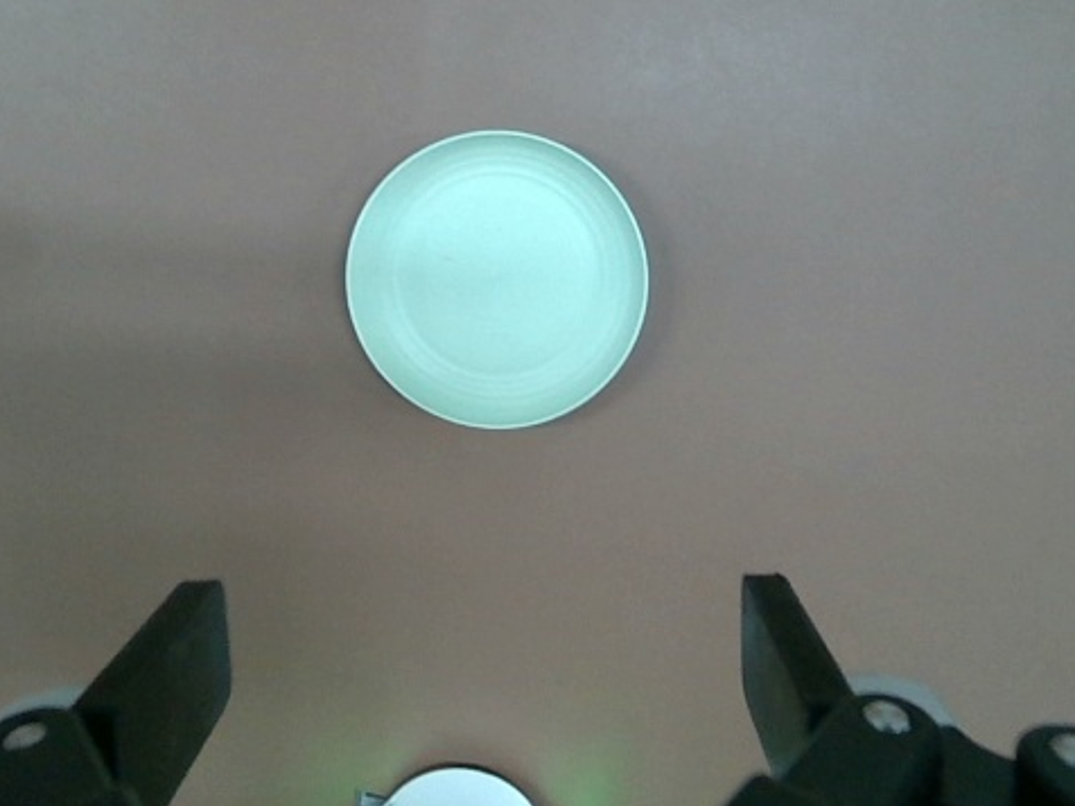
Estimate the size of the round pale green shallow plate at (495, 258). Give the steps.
Physical size ≈ 22.4 cm
Edge pixels: (346, 279), (647, 279)
Size in the image = 647 − 346 = 301 px
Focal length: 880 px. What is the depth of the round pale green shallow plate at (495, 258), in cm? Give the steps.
Depth = focal length × physical size ÷ size in the image = 880 × 22.4 ÷ 301 = 65.5 cm
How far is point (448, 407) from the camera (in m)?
0.672
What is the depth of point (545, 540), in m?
0.707
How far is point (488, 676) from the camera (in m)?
0.729
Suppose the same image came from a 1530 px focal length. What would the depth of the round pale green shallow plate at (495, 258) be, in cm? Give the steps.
Depth = focal length × physical size ÷ size in the image = 1530 × 22.4 ÷ 301 = 113.9 cm
